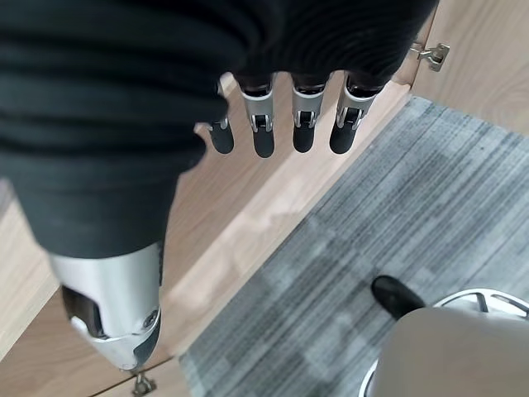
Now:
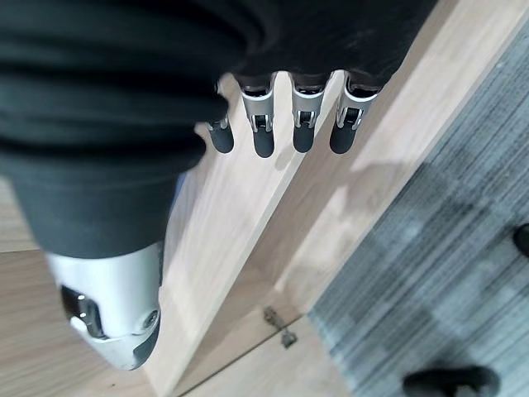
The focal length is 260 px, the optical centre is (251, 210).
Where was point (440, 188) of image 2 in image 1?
[321, 236]
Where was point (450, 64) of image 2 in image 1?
hidden
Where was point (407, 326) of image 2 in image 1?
[280, 370]
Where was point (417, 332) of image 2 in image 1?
[288, 376]
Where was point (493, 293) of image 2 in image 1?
[354, 337]
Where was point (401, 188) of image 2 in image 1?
[290, 230]
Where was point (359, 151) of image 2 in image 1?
[259, 189]
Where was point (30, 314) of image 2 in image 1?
out of view
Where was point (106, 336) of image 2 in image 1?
on the gripper
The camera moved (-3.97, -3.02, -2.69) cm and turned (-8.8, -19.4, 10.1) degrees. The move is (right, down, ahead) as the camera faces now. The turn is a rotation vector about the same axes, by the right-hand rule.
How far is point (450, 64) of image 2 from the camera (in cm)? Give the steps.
Same point in image 1: hidden, so can't triangulate
Estimated depth ≈ 49.3 cm
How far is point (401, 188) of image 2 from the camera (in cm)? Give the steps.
Same point in image 1: (290, 230)
Lens distortion: small
Corrected for the turn = (290, 230) rotated by (8.8, 19.4, -10.1) degrees = (388, 173)
Parallax in y = 173 − 188 = -15 px
Pixels from centre = 173 − 210 = -37 px
Depth = (focal length × move down − pixels from centre × move ahead) ÷ parallax = (260 × (-3.02) − (-37) × (-2.69)) ÷ (-15) = (-785.2 − 99.53) ÷ (-15) = -884.73 ÷ (-15) = 59.0 cm
